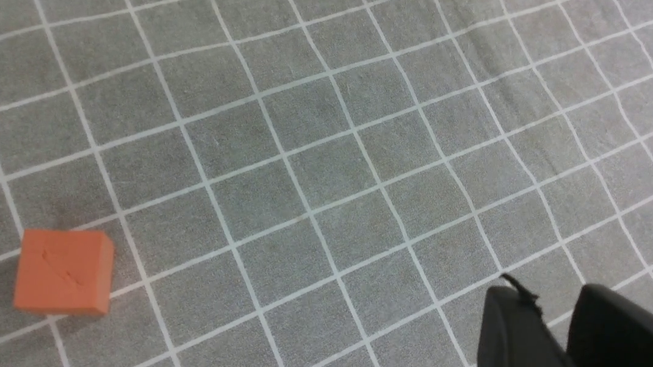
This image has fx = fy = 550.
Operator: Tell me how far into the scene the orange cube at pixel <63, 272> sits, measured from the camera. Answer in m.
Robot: 0.255
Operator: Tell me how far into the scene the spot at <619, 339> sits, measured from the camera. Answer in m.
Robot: 0.098
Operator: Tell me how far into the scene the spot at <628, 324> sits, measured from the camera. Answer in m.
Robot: 0.096
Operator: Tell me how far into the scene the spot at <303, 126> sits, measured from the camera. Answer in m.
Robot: 0.337
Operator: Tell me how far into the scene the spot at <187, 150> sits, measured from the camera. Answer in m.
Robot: 0.318
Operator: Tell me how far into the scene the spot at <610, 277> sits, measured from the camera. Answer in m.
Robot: 0.354
